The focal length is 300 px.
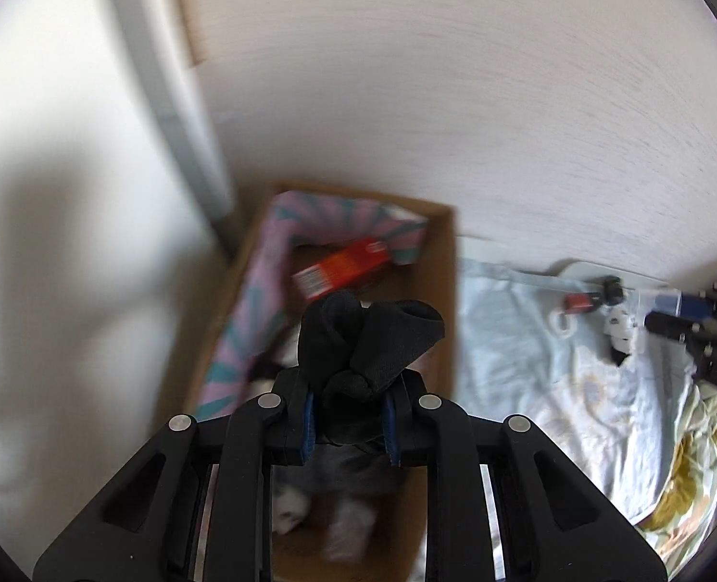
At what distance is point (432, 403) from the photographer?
0.265 ft

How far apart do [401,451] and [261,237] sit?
0.776ft

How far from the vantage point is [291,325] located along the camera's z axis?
305mm

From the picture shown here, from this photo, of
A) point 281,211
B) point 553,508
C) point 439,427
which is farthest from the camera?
point 281,211

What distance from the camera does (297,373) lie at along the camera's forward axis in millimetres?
99

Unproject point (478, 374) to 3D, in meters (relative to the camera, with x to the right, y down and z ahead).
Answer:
(0.136, 0.094, 0.305)

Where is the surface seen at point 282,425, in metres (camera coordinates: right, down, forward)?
(-0.021, 0.038, 0.075)

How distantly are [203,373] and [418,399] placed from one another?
0.604 ft

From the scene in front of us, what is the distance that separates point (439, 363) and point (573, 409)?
0.245 meters

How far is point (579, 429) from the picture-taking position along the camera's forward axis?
269 mm

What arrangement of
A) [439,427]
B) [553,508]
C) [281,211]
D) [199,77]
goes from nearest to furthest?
[553,508] → [439,427] → [199,77] → [281,211]

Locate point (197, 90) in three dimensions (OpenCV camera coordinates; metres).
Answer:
(-0.129, -0.164, 0.173)

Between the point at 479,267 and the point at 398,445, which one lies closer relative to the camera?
the point at 398,445

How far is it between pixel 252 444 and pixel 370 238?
0.883ft

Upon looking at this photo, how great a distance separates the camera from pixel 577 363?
0.998 ft

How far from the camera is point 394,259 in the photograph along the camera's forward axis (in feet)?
1.074

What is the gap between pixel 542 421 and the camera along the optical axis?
0.914ft

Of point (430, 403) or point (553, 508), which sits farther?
point (430, 403)

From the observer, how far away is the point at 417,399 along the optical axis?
85 mm

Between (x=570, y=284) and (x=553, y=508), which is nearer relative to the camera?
(x=553, y=508)

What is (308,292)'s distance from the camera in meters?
0.284

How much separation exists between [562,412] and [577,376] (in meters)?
0.054
